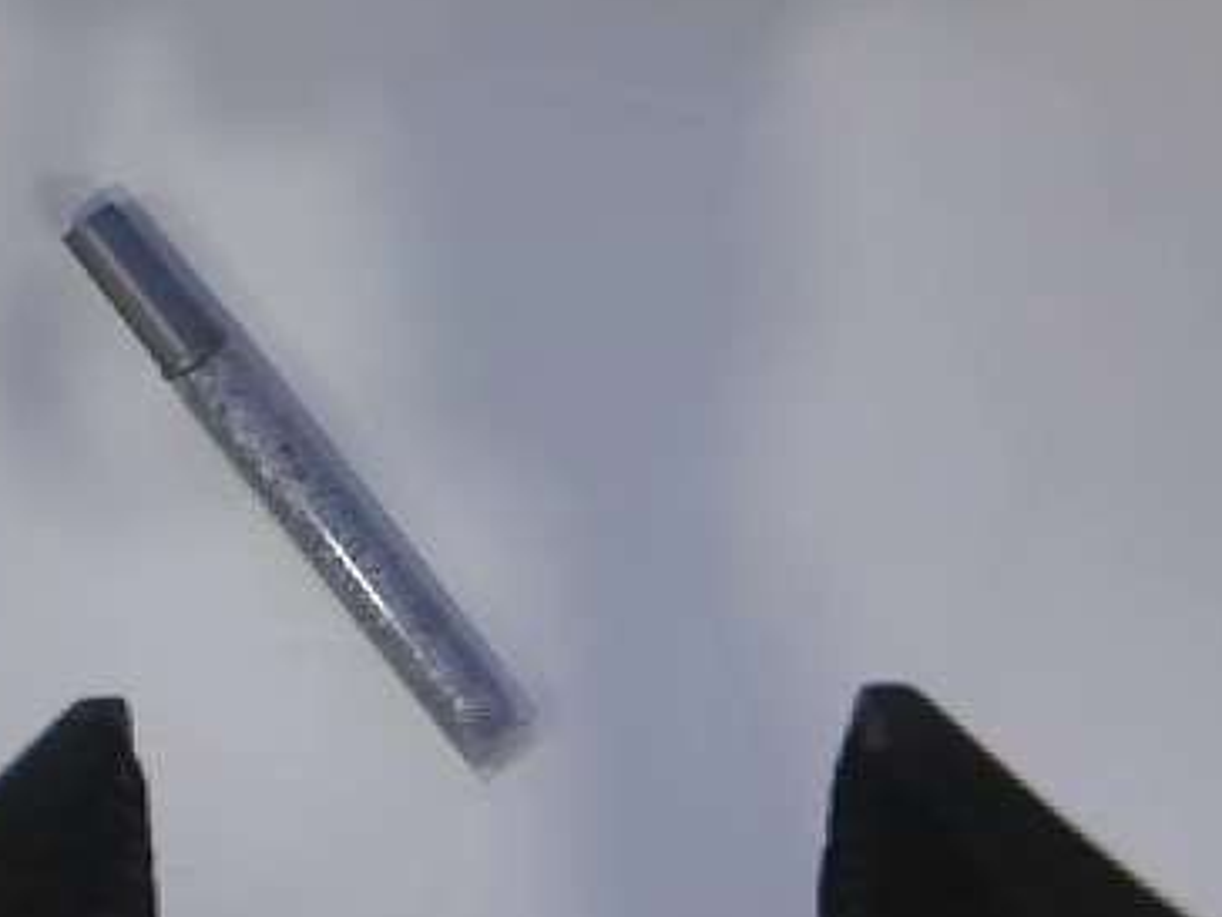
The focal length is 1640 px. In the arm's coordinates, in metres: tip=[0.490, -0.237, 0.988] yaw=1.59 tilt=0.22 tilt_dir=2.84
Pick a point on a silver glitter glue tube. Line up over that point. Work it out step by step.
Silver glitter glue tube: pixel (196, 340)
Where the gripper would land: (387, 308)
Offset right in the picture ≈ -0.034 m
Offset up in the picture ≈ -0.004 m
Picture right, in the arm's axes = (cos(yaw), sin(yaw)) = (cos(1.59), sin(1.59)) = (-0.019, 1.000)
Picture up, in the arm's axes = (-sin(yaw), cos(yaw)) = (-1.000, -0.019)
Move = offset right × picture right + offset up × picture up = -0.034 × (-0.019, 1.000) + (-0.004) × (-1.000, -0.019) = (0.005, -0.034) m
New position = tip + move = (0.490, -0.237) + (0.005, -0.034) = (0.495, -0.271) m
Distance to move = √(0.005² + (-0.034)²) = 0.034 m
Lined up already (within 0.02 m)? 0.034 ≥ 0.02, so no
